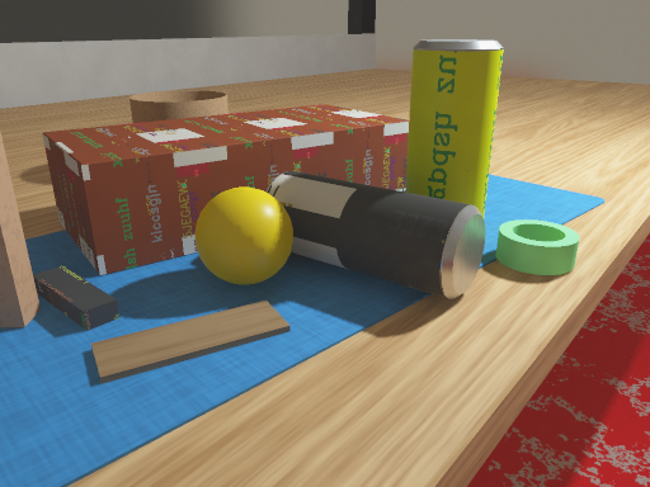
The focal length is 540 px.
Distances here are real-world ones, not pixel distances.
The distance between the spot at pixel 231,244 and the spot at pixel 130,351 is 7.5 cm.
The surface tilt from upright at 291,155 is 0°.
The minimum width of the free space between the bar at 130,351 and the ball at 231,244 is 1.5 cm.
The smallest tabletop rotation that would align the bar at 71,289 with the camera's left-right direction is 42°.
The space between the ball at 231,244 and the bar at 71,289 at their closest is 5.0 cm.
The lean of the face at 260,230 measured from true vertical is 25°.
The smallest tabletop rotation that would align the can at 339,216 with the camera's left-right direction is 36°.
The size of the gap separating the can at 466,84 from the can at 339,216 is 1.0 cm.
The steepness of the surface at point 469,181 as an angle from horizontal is 90°.
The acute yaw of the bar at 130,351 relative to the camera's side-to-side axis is 29°.
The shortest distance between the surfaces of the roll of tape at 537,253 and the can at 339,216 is 3.1 cm.
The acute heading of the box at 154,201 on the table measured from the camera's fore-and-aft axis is 55°.
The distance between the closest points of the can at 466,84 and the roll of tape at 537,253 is 1.1 cm.
